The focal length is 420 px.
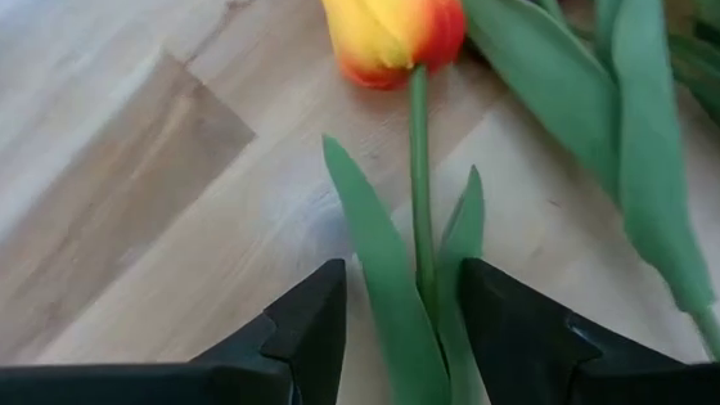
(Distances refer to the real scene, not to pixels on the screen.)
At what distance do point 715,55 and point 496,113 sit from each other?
5.8 cm

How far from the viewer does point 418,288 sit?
10.9cm

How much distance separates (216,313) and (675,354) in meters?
0.12

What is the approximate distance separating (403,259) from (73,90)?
0.366 feet

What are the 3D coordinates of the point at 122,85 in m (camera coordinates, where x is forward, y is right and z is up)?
(0.127, -0.072, 0.035)

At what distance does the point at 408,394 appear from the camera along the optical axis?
10.5 cm

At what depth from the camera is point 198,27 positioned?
12.8 cm

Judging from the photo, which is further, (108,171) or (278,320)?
(108,171)

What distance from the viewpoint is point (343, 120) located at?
0.12m

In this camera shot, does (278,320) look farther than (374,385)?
No

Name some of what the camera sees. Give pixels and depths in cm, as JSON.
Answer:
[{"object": "bud", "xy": [388, 18], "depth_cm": 9.7}]

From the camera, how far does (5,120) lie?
0.13m

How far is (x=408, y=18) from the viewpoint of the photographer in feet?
0.32

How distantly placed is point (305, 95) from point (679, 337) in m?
0.12

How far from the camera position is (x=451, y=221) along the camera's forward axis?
0.371 ft

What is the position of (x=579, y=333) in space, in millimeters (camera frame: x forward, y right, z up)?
(65, 35, -21)

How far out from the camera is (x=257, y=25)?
0.417 feet

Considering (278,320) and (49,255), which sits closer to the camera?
(278,320)
